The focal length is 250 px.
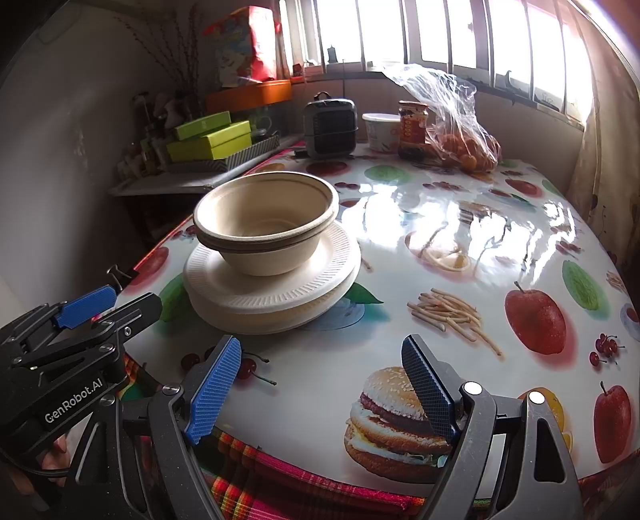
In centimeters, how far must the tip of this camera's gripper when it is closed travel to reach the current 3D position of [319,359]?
5.4

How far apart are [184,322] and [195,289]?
43mm

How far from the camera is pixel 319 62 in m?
0.629

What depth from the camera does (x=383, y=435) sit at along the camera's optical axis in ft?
0.414

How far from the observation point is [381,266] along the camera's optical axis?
241 millimetres

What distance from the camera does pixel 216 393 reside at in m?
0.083

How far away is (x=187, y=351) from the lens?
0.186 m

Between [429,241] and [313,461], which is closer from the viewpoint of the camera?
[313,461]

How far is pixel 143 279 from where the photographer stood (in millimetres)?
269

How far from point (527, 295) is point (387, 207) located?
0.219 m

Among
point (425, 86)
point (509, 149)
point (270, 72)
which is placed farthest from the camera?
point (270, 72)

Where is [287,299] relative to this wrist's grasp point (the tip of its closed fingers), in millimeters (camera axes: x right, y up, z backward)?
(-25, 16, -51)

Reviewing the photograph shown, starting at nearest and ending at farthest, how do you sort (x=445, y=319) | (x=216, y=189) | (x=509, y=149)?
(x=445, y=319)
(x=216, y=189)
(x=509, y=149)

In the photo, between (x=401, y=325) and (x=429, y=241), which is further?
(x=429, y=241)

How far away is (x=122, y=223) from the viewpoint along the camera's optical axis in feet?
2.754

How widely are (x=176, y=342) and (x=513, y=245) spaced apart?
401 millimetres

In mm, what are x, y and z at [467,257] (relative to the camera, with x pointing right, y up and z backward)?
(165, 16, -239)

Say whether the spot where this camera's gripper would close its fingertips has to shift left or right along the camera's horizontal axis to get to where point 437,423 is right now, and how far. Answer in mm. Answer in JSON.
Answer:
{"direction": "right", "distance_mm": 41}

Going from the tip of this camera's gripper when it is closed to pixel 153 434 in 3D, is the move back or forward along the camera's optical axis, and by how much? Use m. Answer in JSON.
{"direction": "back", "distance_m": 0.081}

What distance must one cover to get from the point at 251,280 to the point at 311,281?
55 mm

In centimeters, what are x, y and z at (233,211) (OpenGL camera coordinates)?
(-9.0, 6.3, -24.0)

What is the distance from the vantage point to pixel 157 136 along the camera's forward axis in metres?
0.757

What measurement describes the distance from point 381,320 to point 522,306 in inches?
5.92

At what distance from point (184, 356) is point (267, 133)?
743 mm

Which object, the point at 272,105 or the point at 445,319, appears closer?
the point at 445,319

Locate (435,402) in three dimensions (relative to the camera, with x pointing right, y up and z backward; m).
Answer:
(0.042, -0.048, -0.073)

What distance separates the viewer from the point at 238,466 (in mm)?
121
